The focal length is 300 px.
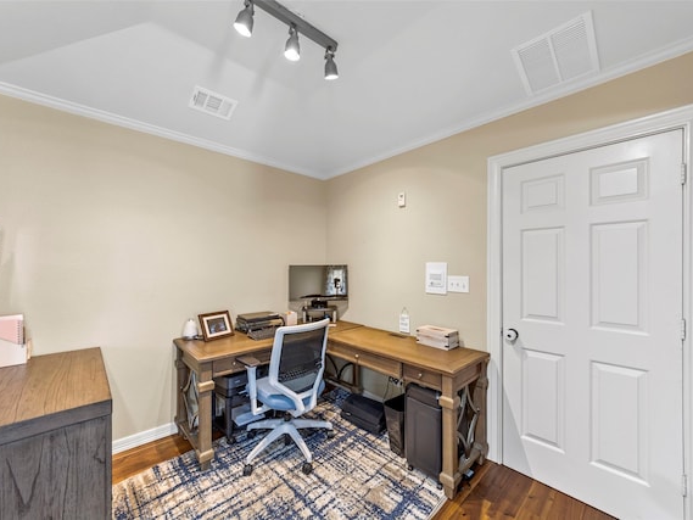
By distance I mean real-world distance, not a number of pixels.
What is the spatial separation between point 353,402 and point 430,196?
1.92 meters

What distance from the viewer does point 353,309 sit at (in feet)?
10.3

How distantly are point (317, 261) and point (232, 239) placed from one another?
39.8 inches

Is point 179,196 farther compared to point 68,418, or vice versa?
point 179,196

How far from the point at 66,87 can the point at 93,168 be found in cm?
49

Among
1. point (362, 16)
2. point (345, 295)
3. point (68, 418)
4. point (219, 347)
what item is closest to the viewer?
point (68, 418)

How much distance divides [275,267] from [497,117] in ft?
7.58

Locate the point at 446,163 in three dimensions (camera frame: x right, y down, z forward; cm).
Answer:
(81, -77, 237)

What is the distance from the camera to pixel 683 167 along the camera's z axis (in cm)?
141

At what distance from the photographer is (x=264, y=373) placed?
97.1 inches

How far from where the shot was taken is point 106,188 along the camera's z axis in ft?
7.07

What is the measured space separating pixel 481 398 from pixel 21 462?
231 cm

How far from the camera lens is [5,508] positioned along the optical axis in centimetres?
102

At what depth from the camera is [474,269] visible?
7.14 ft

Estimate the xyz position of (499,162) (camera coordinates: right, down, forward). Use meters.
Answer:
(1.08, -0.68, 2.04)

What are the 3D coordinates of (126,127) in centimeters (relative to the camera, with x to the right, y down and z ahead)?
(-162, -98, 223)

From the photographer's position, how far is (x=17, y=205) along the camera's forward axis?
1.87 metres

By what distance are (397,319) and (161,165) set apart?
2352mm

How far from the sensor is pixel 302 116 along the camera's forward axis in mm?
2411

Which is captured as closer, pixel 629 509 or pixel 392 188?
pixel 629 509

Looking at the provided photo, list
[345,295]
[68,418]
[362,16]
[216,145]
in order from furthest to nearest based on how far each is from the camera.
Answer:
1. [345,295]
2. [216,145]
3. [362,16]
4. [68,418]

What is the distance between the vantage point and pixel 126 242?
2232 mm

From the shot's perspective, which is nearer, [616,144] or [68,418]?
[68,418]
